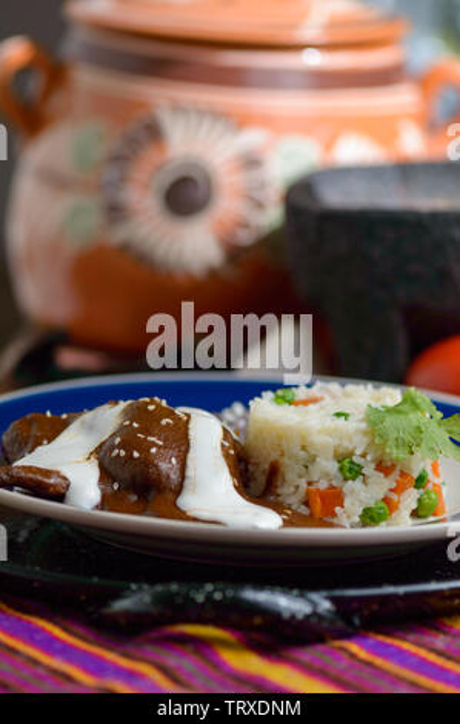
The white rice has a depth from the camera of 705 mm.
